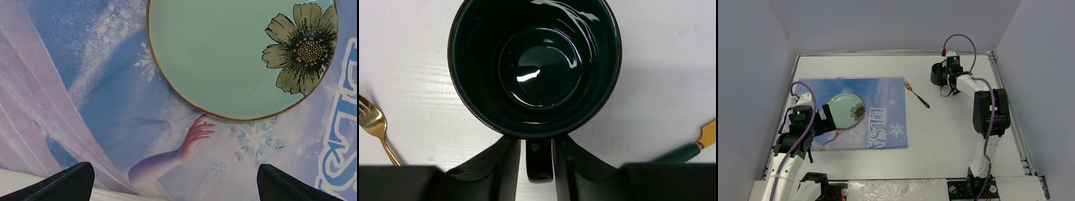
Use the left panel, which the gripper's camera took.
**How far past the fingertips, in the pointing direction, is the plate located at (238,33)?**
around 18.8 cm

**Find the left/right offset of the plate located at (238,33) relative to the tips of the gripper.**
right: 6.0 cm

